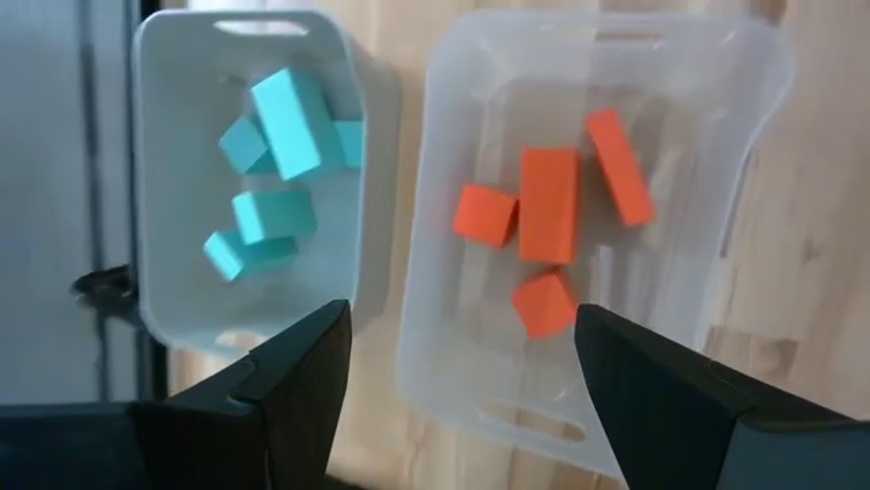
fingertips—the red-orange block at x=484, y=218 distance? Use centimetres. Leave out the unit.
14.4

